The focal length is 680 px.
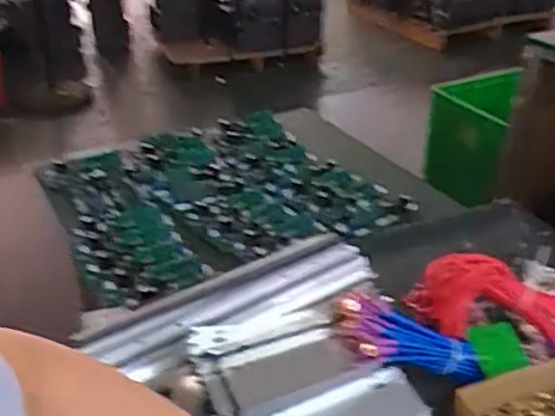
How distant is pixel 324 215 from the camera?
1250 millimetres

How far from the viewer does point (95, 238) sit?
1162 millimetres

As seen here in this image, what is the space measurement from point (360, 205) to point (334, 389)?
0.589m

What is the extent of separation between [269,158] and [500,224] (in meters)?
0.506

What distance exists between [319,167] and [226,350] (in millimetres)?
718

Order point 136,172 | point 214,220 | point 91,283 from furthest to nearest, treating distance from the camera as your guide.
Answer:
1. point 136,172
2. point 214,220
3. point 91,283

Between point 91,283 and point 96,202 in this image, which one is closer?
point 91,283

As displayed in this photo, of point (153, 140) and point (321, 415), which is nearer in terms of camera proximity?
point (321, 415)

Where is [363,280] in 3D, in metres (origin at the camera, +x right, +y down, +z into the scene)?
(0.120, 0.102, 0.954)

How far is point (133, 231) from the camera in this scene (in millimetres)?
1196

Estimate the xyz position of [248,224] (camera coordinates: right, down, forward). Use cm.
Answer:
(-5.3, 2.9, 123.0)

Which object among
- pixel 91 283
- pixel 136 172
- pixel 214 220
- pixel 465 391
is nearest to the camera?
pixel 465 391

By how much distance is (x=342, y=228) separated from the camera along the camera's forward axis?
48.09 inches

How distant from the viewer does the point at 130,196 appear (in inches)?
51.53

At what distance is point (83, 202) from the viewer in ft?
4.269

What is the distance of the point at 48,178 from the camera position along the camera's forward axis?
1.378 meters

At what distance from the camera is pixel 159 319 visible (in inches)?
32.80

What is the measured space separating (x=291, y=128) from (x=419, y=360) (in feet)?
3.051

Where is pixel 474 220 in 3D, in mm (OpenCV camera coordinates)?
(327, 21, 1134)

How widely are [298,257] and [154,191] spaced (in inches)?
18.81

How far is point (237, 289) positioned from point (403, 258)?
0.293 meters

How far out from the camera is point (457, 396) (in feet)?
2.411
